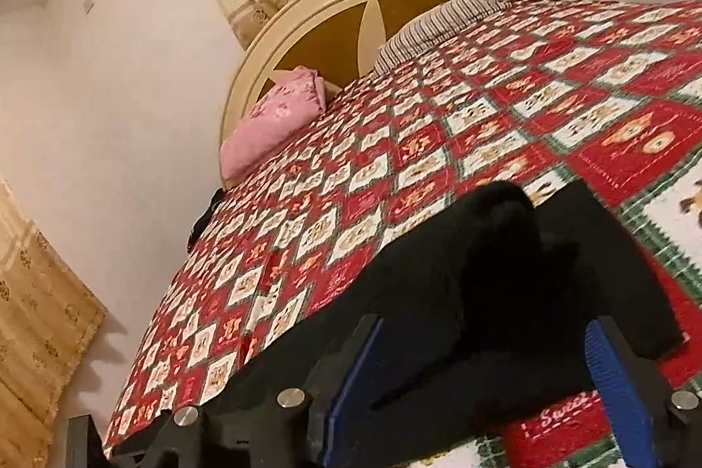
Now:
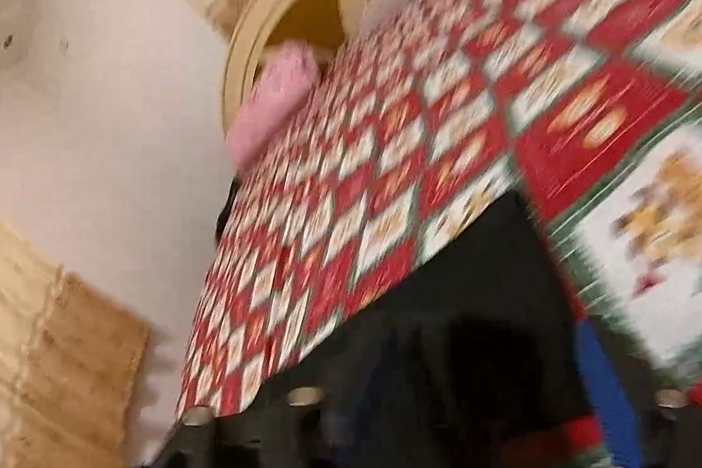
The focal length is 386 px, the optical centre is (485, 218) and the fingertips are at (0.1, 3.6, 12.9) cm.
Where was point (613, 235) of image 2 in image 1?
[681, 211]
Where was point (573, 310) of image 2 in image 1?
[653, 268]
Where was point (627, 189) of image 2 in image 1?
[687, 181]
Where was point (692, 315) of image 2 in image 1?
out of view
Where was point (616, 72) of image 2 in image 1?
[661, 108]
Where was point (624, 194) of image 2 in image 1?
[685, 184]
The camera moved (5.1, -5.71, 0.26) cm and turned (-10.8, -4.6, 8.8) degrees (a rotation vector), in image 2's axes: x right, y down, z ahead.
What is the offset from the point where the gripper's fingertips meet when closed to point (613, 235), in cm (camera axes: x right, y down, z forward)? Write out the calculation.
Same point in image 1: (681, 211)
Lens distortion: large, but it mostly cancels out here
Corrected for the turn = (681, 211) rotated by (10.8, 4.6, -8.8) degrees = (719, 100)
Parallax in y = 100 - 235 = -135 px
Pixels from centre = 100 - 218 = -118 px
Depth = (focal length * move down - pixels from centre * move ahead) / parallax = (386 * (-5.71) - (-118) * 0.26) / (-135) = (-2204.06 - (-30.68)) / (-135) = -2173.38 / (-135) = 16.1 cm
Right of the camera ≈ 5.5 cm
Down from the camera ≈ 0.7 cm
From the fingertips = (right, down, depth) - fingertips = (5.5, 0.7, 16.1) - (0.1, 3.6, 12.9) = (5.4, -2.9, 3.2) cm
Between the fingers? no
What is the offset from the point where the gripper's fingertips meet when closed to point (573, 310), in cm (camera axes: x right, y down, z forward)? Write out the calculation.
Same point in image 1: (653, 268)
Lens distortion: small
Corrected for the turn = (653, 268) rotated by (10.8, 4.6, -8.8) degrees = (691, 166)
Parallax in y = 166 - 310 = -144 px
Pixels from centre = 166 - 218 = -52 px
Depth = (focal length * move down - pixels from centre * move ahead) / parallax = (386 * (-5.71) - (-52) * 0.26) / (-144) = (-2204.06 - (-13.52)) / (-144) = -2190.54 / (-144) = 15.2 cm
Right of the camera ≈ 3.6 cm
Down from the camera ≈ 3.8 cm
From the fingertips = (right, down, depth) - fingertips = (3.6, 3.8, 15.2) - (0.1, 3.6, 12.9) = (3.5, 0.2, 2.3) cm
Between the fingers? no
